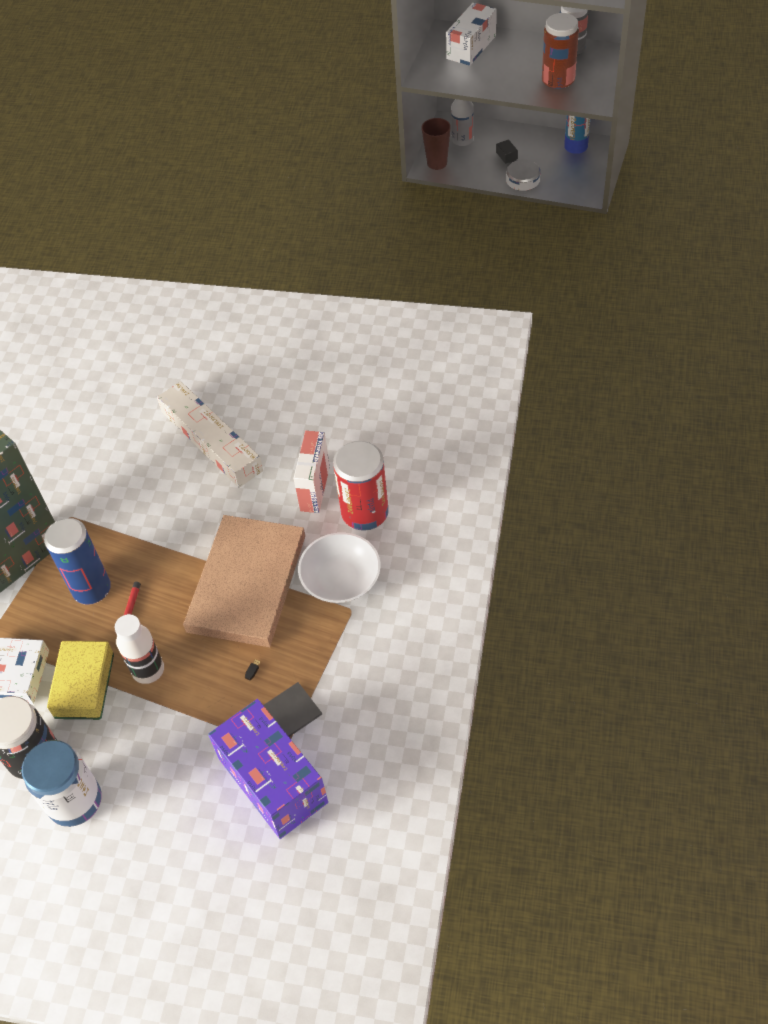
[request] Say the depth of the bowl at [339, 567]. I need it in metres. Digits only.
[reply] 1.62
[request] distance camera the jar at [20, 732]
I need it in metres. Digits only.
[reply] 1.40
[request] Seen from the camera, which is farther off, the point at [23, 762] or the point at [434, 183]?
[reply] point at [434, 183]
[request] please estimate depth for the tile at [293, 709]
I need it in metres. Digits only.
[reply] 1.50
[request] Estimate how far from the lens the box at [312, 471] is. I need it in metres. Digits only.
[reply] 1.62
